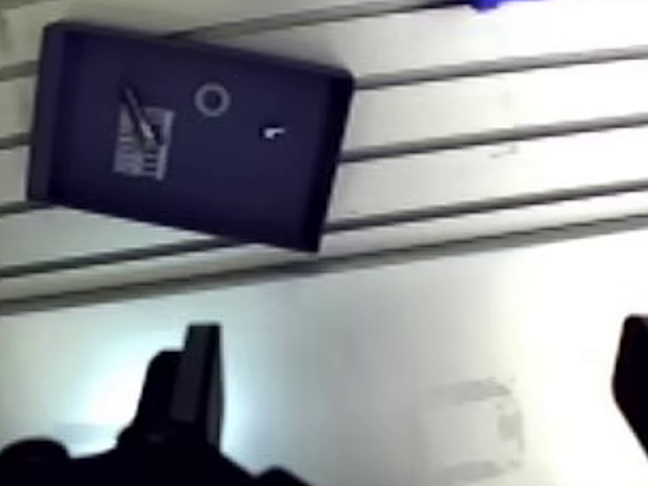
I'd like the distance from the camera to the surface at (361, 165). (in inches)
about 22.6 inches
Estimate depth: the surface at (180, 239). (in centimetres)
about 59.1 centimetres
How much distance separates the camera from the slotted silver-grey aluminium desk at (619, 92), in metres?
about 0.557 metres
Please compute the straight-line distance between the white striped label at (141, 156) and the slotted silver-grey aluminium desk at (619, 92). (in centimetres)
about 34.4 centimetres
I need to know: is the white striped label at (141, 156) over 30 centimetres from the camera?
yes
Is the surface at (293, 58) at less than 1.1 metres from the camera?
yes
